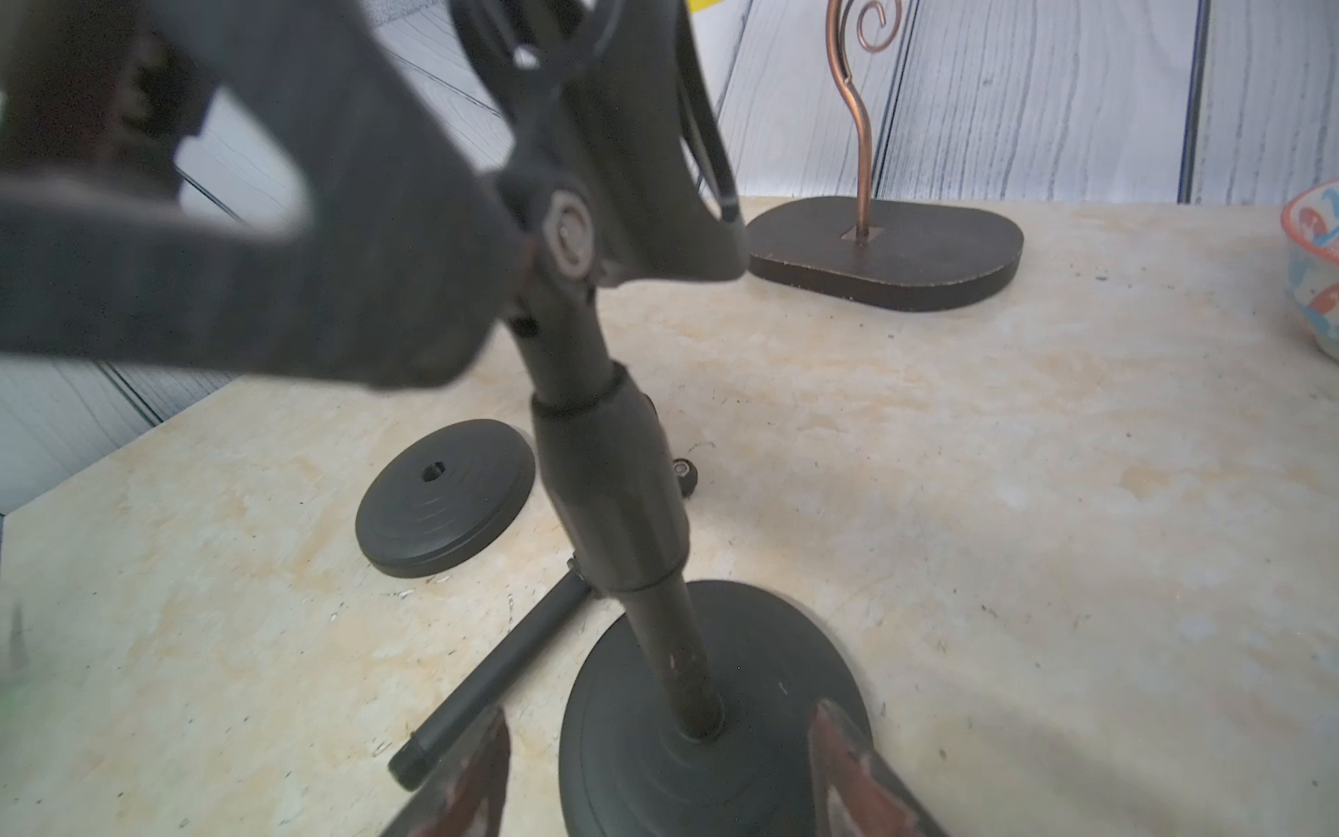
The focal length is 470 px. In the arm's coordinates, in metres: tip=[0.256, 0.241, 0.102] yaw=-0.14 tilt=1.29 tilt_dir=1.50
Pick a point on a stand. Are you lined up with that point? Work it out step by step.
Stand: at (608, 492)
Where the gripper would land, going straight down: (720, 807)
Gap right in the image ≈ 0.002 m
Gap up in the image ≈ 0.017 m
Image right, in the arm's axes = (cos(yaw), sin(yaw)) = (cos(-0.14), sin(-0.14)) = (0.990, -0.140)
Image up, in the arm's axes = (-sin(yaw), cos(yaw)) = (0.140, 0.990)
Move = gap right · image right + gap up · image up = 0.002 · (0.990, -0.140) + 0.017 · (0.140, 0.990) = (0.004, 0.017) m
Target = tip + move = (0.256, 0.241) + (0.004, 0.017) = (0.260, 0.258) m
Length of the move = √(0.004² + 0.017²) = 0.017 m
Lined up (within 0.02 m)? 0.017 < 0.02, so yes
